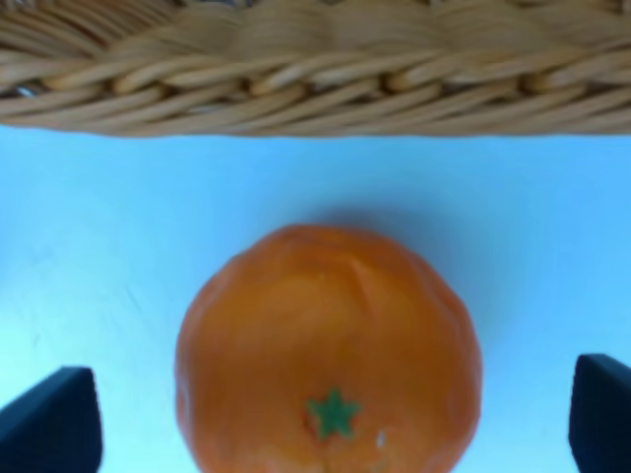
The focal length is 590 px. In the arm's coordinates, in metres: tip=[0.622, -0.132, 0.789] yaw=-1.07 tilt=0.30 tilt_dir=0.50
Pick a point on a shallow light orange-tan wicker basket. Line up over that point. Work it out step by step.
Shallow light orange-tan wicker basket: at (130, 68)
Spot straight below the gripper: (336, 392)
Gap right in the picture ≈ -0.036 m
Gap up in the picture ≈ 0.063 m
Picture right, in the arm's axes = (cos(yaw), sin(yaw)) = (cos(-1.07), sin(-1.07)) = (0.480, -0.877)
Picture up, in the arm's axes = (-sin(yaw), cos(yaw)) = (0.877, 0.480)
Move = gap right × picture right + gap up × picture up = -0.036 × (0.480, -0.877) + 0.063 × (0.877, 0.480) = (0.038, 0.062) m
Target = tip + move = (0.622, -0.132) + (0.038, 0.062) = (0.660, -0.070) m
Distance to move = √(0.038² + 0.062²) = 0.073 m
Lined up before moving (within 0.02 m)? 0.073 ≥ 0.02, so no
